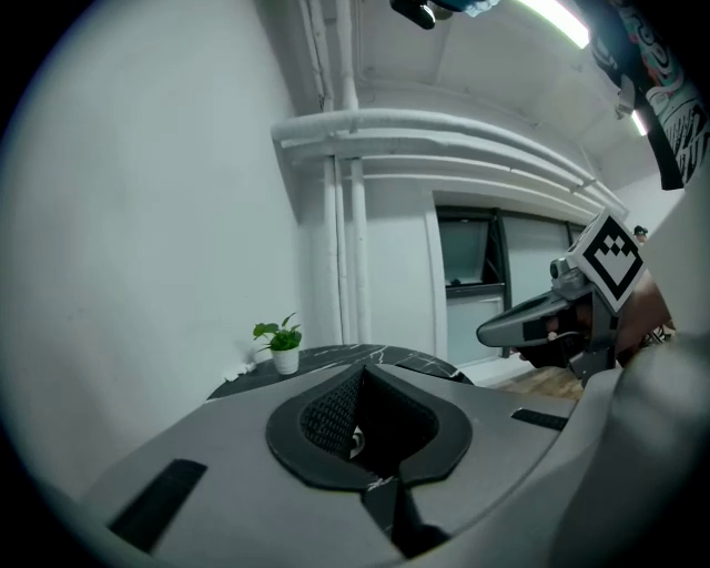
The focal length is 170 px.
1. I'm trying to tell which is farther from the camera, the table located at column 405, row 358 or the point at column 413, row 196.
the point at column 413, row 196
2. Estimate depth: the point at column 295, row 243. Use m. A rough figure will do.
1.19 m
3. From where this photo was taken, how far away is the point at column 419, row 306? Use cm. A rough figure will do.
120 cm
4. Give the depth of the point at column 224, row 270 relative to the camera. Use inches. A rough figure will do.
20 in
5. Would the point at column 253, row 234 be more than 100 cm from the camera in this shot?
no
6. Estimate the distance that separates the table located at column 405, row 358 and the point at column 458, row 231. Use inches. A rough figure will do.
59 in
